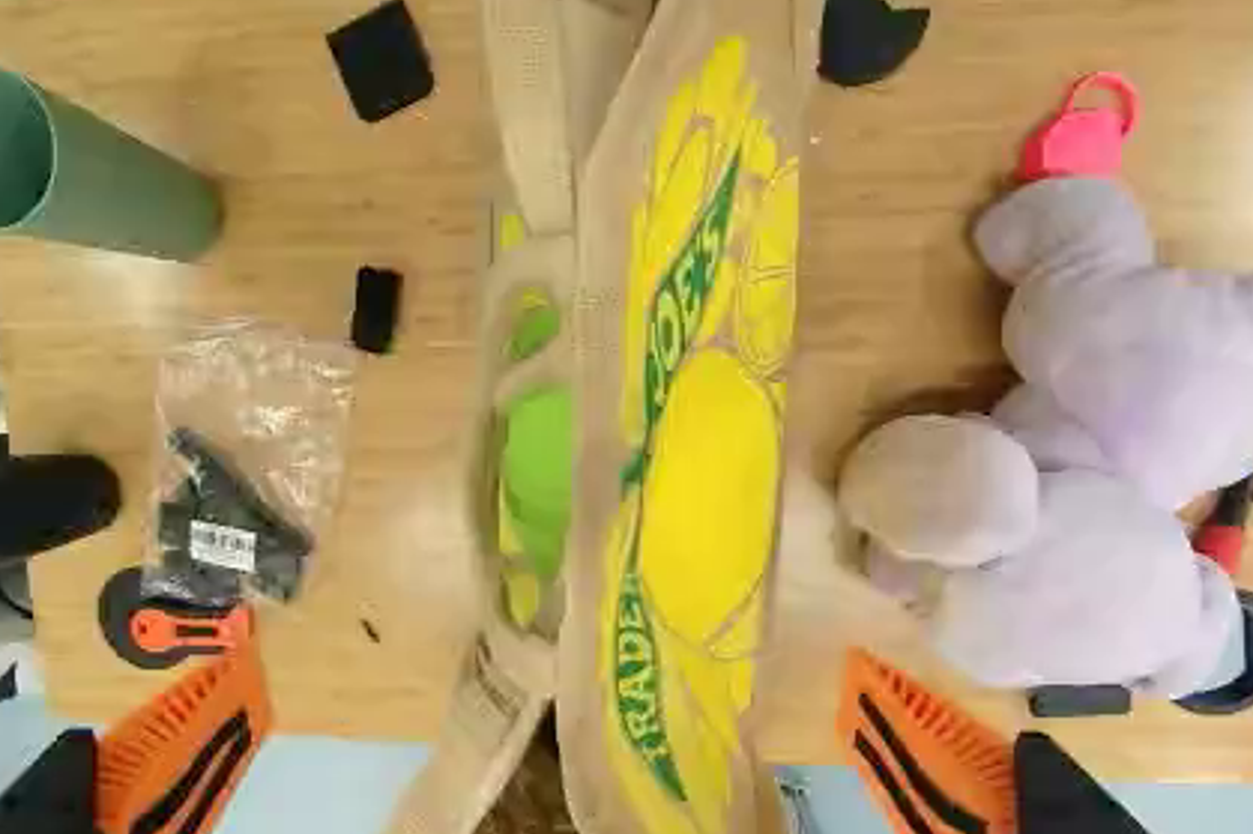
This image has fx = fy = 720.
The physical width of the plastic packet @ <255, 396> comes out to 15 centimetres.
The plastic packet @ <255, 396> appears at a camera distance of 55 centimetres.
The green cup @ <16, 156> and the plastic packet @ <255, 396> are 20 centimetres apart.
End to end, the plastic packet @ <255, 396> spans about 23 centimetres.
